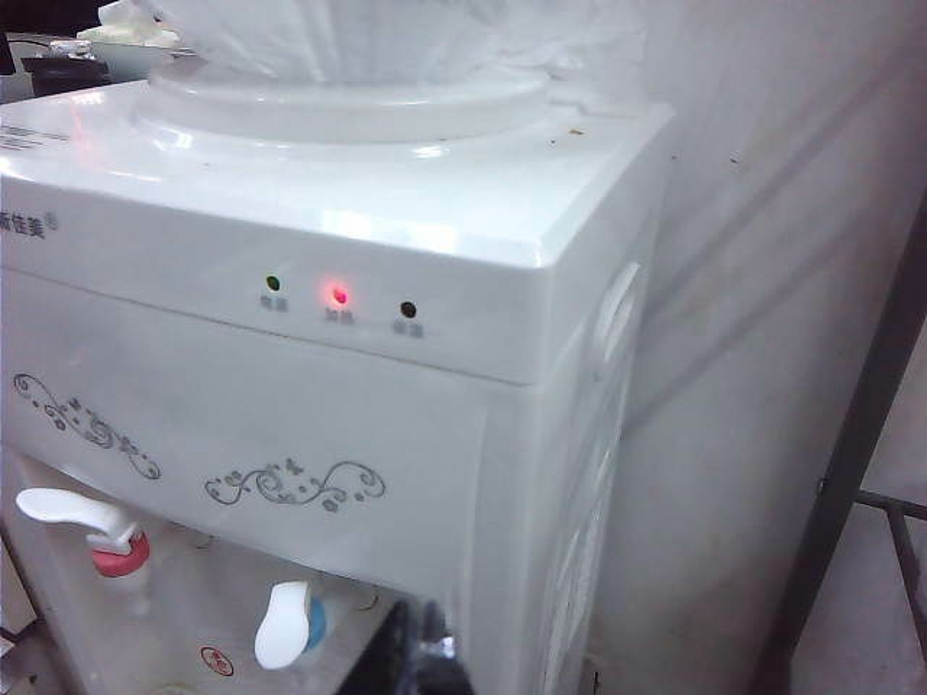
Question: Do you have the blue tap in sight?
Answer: yes

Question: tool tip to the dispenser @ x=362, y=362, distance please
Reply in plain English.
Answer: Roughly 12.6 centimeters.

